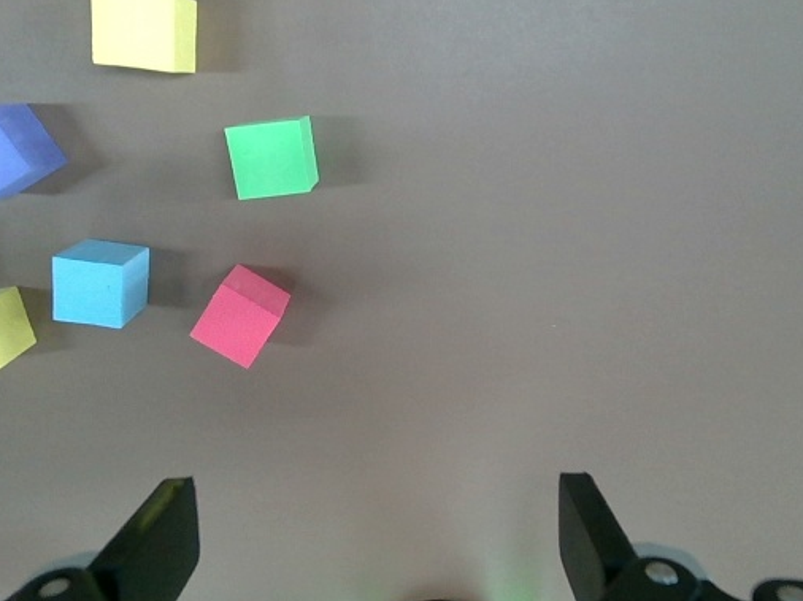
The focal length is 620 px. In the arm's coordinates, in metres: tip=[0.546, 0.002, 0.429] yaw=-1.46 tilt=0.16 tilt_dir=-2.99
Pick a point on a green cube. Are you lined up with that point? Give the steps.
Green cube: at (272, 159)
Spot straight below the gripper: (400, 203)
Offset right in the picture ≈ -0.103 m
Offset up in the picture ≈ 0.049 m
Picture right, in the arm's axes = (cos(yaw), sin(yaw)) = (cos(-1.46), sin(-1.46)) = (0.111, -0.994)
Picture up, in the arm's axes = (-sin(yaw), cos(yaw)) = (0.994, 0.111)
Move = offset right × picture right + offset up × picture up = -0.103 × (0.111, -0.994) + 0.049 × (0.994, 0.111) = (0.037, 0.108) m
Goal = tip + move = (0.546, 0.002) + (0.037, 0.108) = (0.583, 0.110) m
Distance to move = √(0.037² + 0.108²) = 0.114 m
Lined up (within 0.02 m)? 0.114 ≥ 0.02, so no
